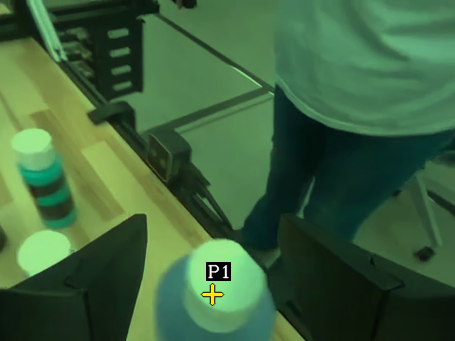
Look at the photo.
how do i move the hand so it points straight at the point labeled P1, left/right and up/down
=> 0.003 m left / 0.019 m down
